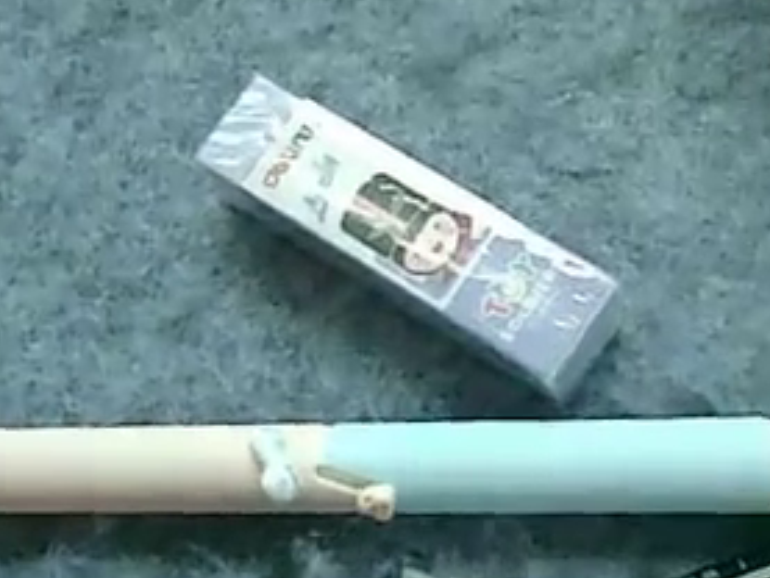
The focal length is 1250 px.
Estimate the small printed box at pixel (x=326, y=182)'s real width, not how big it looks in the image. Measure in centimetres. 1.7 centimetres wide.
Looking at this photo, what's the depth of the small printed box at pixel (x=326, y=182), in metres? It's roughly 0.179 metres from the lens.
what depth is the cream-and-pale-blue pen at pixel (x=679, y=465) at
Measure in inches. It's 6.4 inches away.
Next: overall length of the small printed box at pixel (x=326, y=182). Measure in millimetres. around 64 millimetres
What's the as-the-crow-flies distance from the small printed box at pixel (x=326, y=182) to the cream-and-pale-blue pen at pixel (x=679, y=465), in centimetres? They're about 6.3 centimetres apart.
